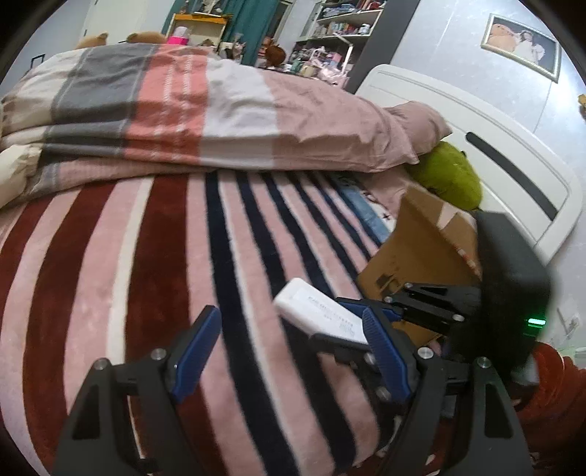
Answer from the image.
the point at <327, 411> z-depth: 193 millimetres
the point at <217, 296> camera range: 252 millimetres
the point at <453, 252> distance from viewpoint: 185 millimetres
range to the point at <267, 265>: 318 millimetres
